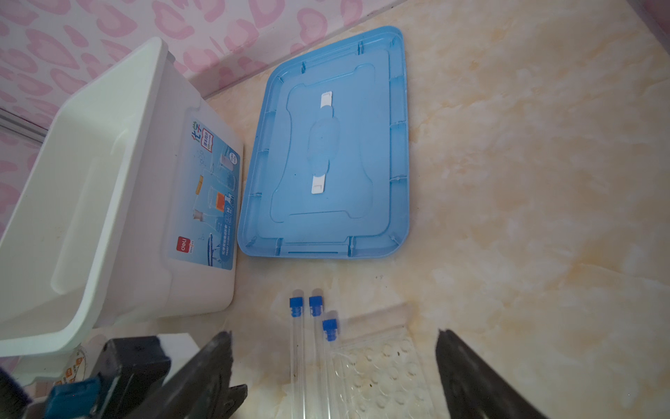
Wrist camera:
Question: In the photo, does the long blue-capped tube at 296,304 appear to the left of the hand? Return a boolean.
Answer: True

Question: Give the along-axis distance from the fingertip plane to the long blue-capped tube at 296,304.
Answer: 14.4 cm

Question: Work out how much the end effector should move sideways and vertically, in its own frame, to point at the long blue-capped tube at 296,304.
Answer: Left 4.1 cm, down 13.5 cm

